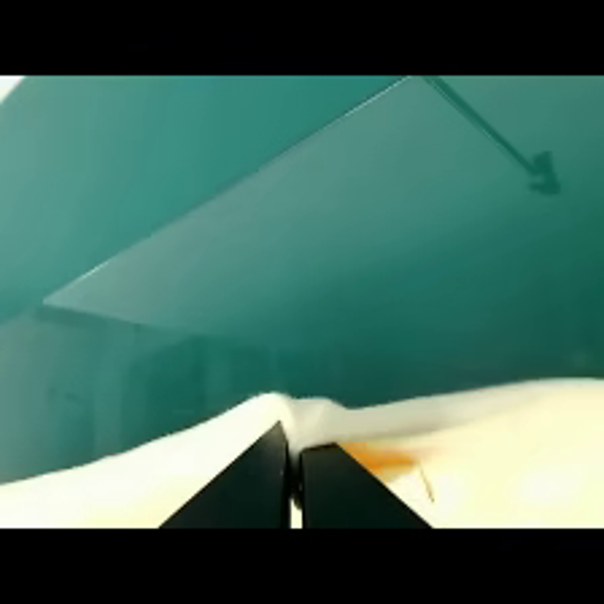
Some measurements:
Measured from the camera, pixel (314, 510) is 11.4 centimetres away.
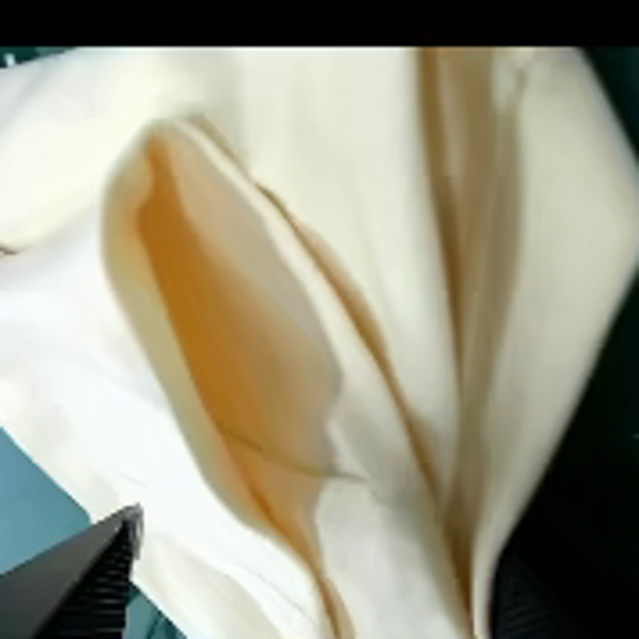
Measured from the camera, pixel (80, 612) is 12.9 centimetres away.
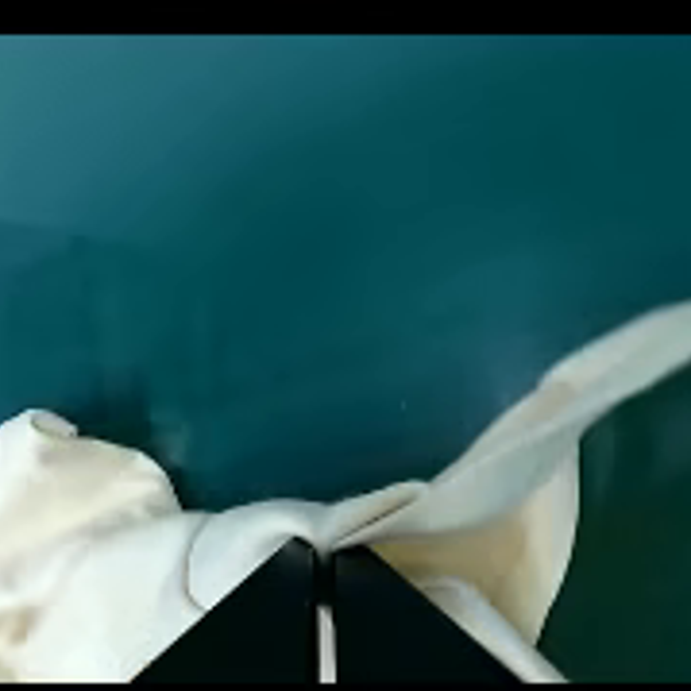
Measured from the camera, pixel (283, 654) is 11.3 centimetres away.
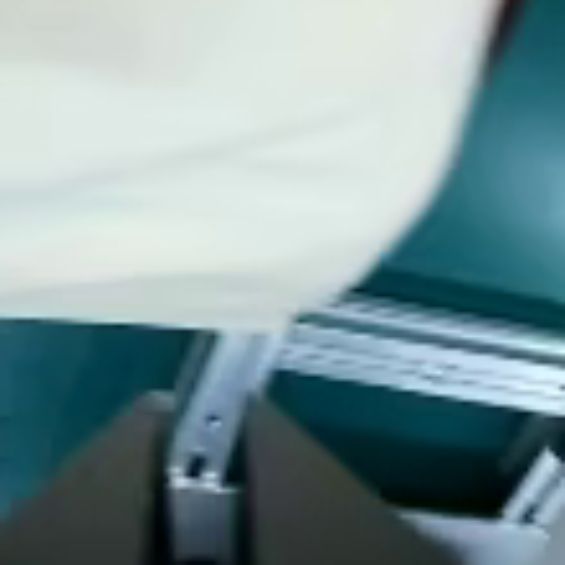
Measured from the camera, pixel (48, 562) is 11.3 centimetres away.
